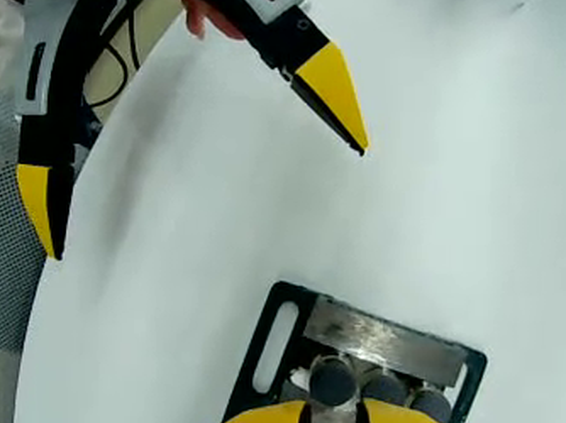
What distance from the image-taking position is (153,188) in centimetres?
24.3

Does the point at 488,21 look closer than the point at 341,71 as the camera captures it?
No

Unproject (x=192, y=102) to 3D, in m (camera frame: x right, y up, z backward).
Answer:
(-0.070, 0.083, -0.258)

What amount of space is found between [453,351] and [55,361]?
0.900 feet

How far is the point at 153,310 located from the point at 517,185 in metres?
0.257

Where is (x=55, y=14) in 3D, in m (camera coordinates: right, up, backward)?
(-0.103, 0.087, -0.117)

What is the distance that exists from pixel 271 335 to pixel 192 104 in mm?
175

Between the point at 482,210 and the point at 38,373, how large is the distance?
353 mm

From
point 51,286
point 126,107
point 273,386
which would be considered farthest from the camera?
point 126,107

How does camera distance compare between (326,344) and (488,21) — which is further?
(488,21)

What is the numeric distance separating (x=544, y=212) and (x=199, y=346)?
0.801 feet

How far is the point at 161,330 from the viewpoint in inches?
8.42

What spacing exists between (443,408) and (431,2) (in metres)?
0.308

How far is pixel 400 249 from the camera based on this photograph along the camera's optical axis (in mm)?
206

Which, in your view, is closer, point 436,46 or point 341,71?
point 341,71

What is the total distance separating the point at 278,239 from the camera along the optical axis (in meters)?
0.219

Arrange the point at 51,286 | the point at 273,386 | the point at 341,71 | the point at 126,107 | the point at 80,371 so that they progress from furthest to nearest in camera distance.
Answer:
1. the point at 126,107
2. the point at 51,286
3. the point at 80,371
4. the point at 273,386
5. the point at 341,71

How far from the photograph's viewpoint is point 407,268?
0.202 meters

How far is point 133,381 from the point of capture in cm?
20.7

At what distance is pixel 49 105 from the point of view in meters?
0.131

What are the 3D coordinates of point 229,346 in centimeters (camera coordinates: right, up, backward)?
(-3.4, -8.1, -20.5)

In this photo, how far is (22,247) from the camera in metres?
0.254

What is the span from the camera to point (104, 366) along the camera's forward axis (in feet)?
0.699
